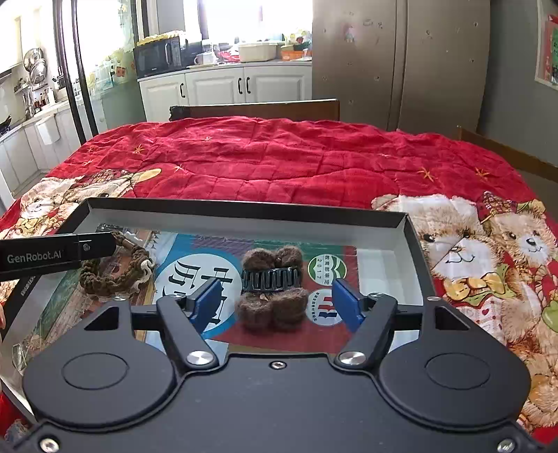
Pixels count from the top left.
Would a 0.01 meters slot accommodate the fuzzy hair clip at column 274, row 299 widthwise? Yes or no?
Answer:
No
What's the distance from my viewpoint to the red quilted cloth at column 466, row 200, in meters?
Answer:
0.261 meters
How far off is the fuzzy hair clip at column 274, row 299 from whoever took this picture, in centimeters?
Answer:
14.4 centimeters
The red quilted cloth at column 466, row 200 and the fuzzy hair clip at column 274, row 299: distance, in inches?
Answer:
10.7 inches
